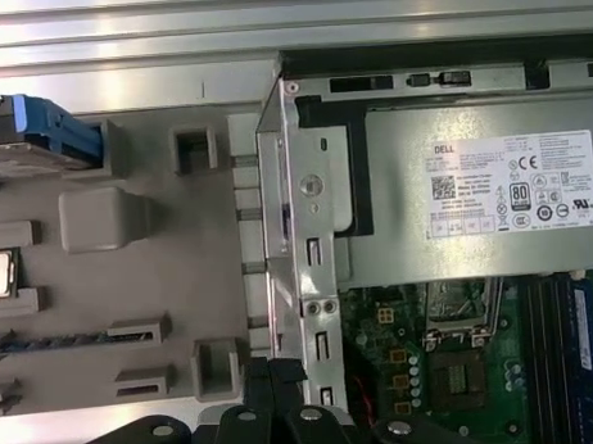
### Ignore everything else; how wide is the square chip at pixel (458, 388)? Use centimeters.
about 4.0 cm

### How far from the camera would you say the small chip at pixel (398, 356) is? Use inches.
about 14.0 in

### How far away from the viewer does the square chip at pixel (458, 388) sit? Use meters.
about 0.357 m

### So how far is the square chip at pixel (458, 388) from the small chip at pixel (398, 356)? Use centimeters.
about 4.9 cm

